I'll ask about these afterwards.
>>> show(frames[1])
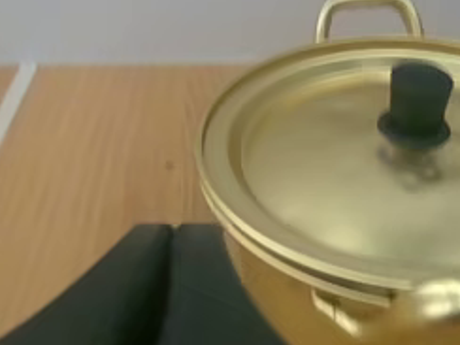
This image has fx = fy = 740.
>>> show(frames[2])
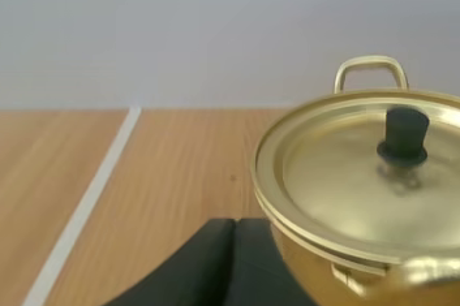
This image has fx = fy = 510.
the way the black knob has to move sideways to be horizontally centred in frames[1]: left.
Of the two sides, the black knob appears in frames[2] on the right.
